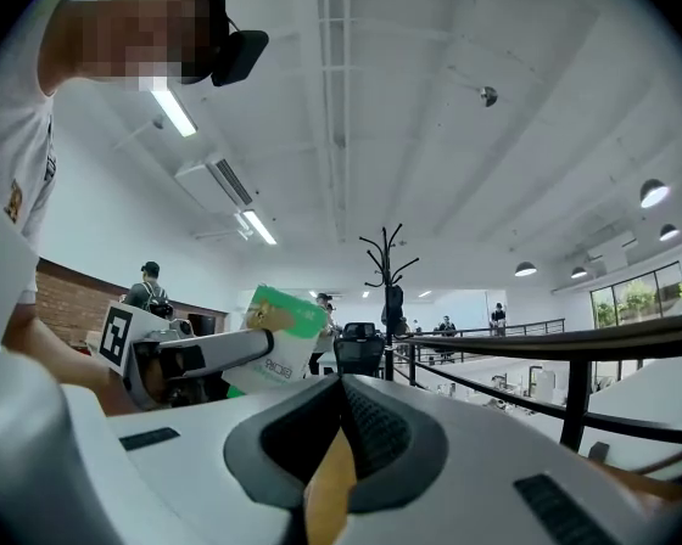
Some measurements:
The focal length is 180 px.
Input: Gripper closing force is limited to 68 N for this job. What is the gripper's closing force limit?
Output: The closing force limit is 68 N.
Input: is the spot at x=278, y=337 behind point x=351, y=229 depth-wise
Return JSON.
Output: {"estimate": false}
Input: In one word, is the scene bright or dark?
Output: Bright
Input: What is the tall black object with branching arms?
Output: It is a coat rack.
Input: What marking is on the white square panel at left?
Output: A black-and-white square fiducial marker
Input: What distance is point x=291, y=166 from the camera at? Measure in m. Return JSON.
Output: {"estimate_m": 3.07}
Input: Give me the depth of point x=356, y=123. Measure in m. Return JSON.
Output: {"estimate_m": 2.48}
